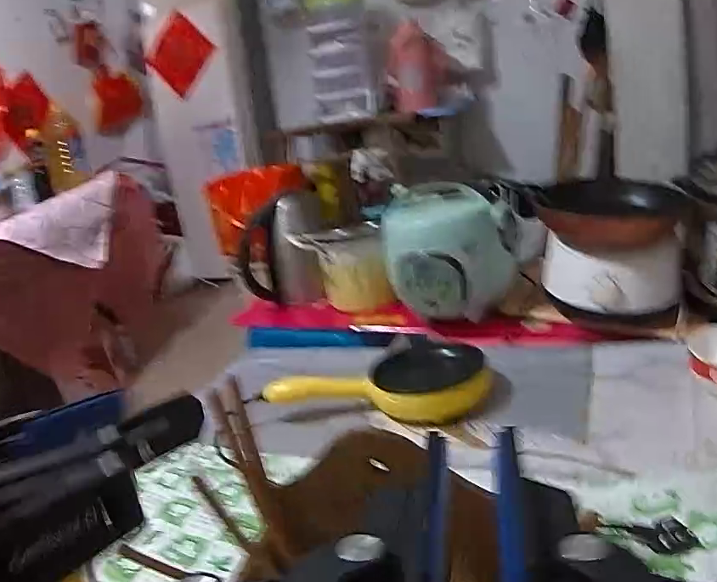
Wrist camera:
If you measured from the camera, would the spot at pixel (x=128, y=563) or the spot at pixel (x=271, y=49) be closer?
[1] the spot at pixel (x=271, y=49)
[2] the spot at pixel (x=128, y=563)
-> [2]
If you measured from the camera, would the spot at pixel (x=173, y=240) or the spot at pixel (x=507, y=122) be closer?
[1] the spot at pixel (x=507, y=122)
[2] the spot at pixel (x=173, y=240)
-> [1]
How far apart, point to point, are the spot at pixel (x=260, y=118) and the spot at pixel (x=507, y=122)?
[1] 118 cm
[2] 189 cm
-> [1]
